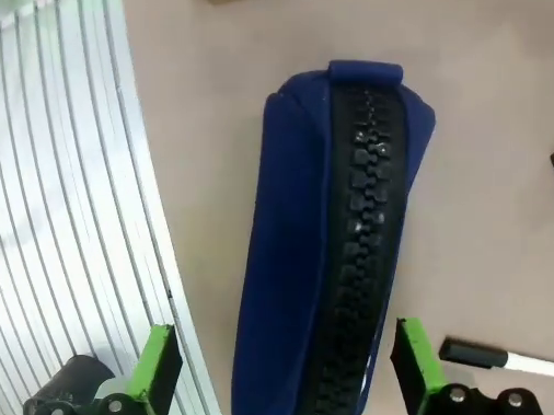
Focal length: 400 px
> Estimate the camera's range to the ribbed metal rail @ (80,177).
That's 0.378 m.
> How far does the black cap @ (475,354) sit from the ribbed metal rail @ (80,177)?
Somewhere around 0.393 m.
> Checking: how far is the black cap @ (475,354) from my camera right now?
Estimated at 0.224 m.
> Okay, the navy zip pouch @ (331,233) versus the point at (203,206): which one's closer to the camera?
The navy zip pouch @ (331,233) is closer.
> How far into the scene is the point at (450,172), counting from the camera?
It's roughly 0.214 m from the lens.
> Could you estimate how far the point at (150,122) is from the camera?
The depth is 0.224 m.
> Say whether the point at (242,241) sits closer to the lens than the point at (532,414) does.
No
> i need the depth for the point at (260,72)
It's about 0.215 m away.
